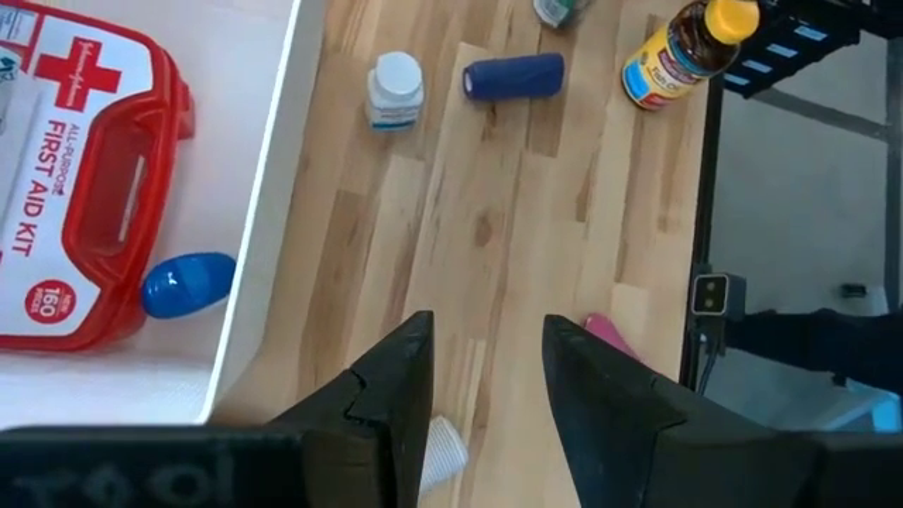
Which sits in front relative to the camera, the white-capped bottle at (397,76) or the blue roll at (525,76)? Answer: The white-capped bottle.
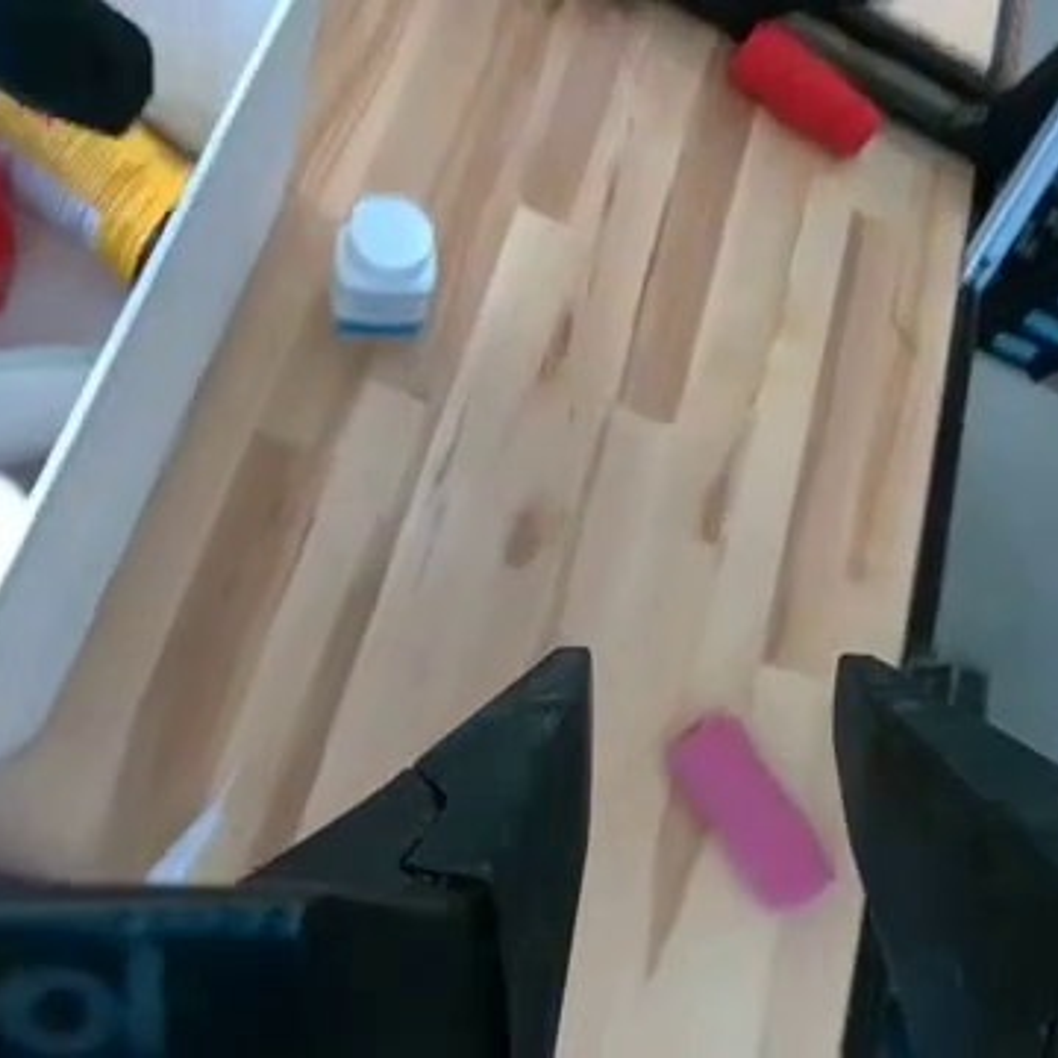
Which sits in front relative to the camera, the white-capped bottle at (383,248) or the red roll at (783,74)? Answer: The white-capped bottle.
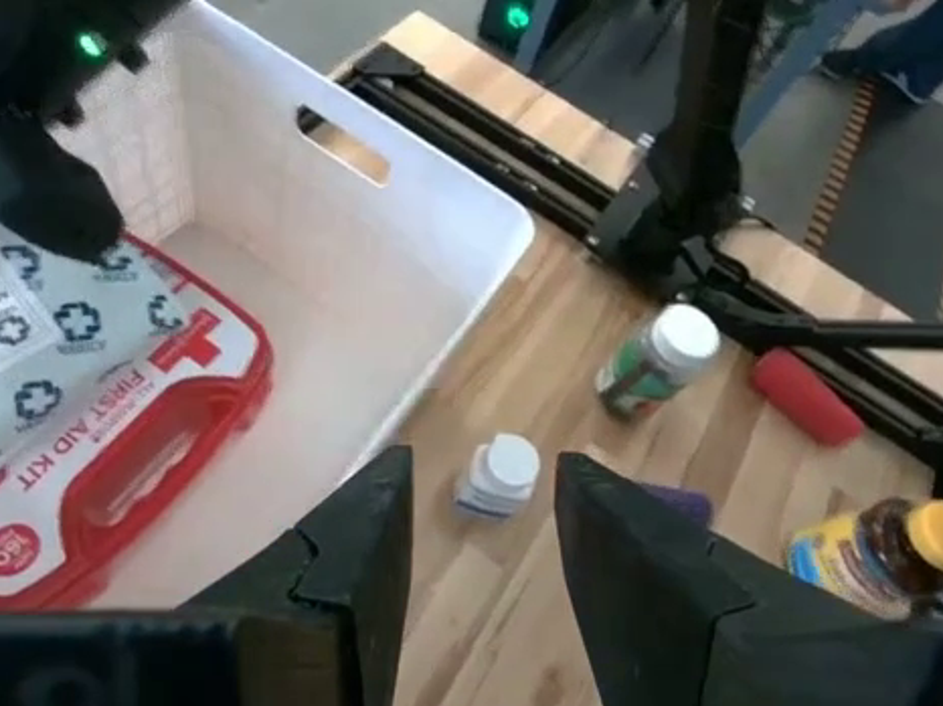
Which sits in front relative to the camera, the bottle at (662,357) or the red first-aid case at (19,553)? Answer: The red first-aid case.
